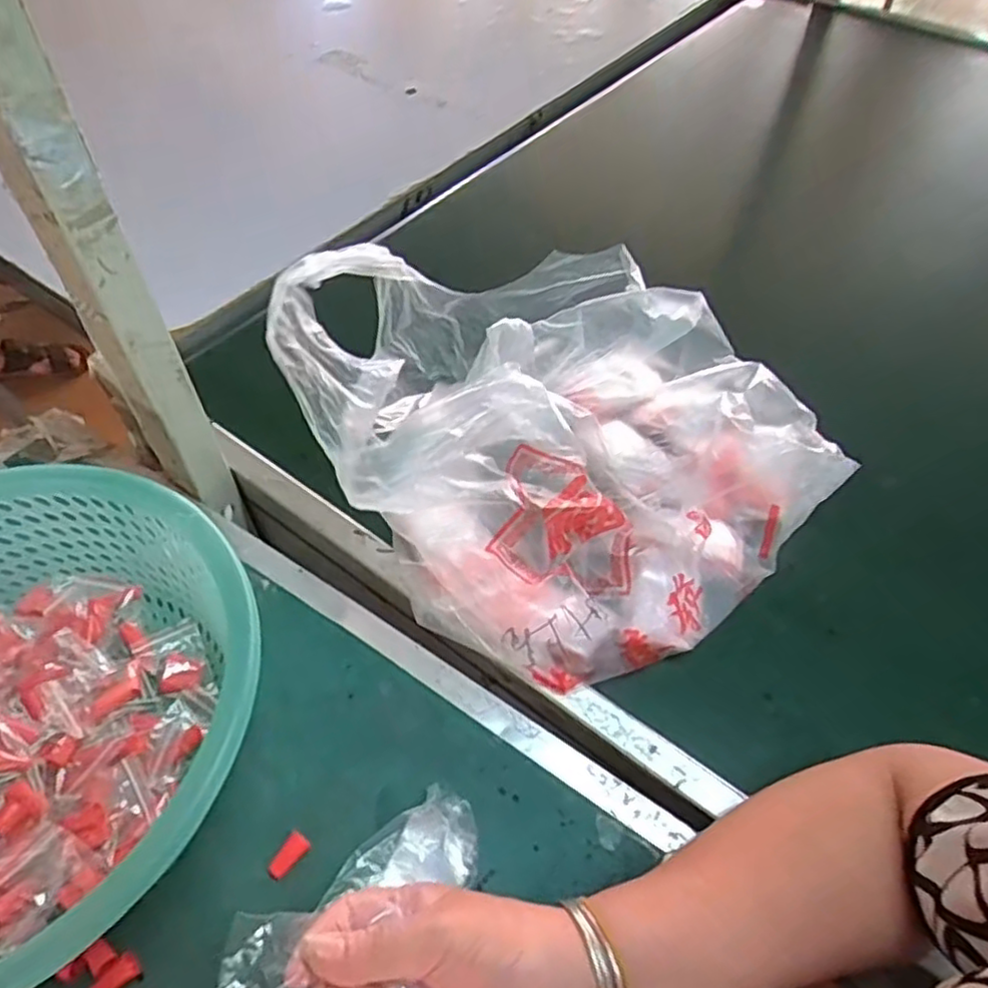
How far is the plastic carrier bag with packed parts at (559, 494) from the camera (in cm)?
48.9
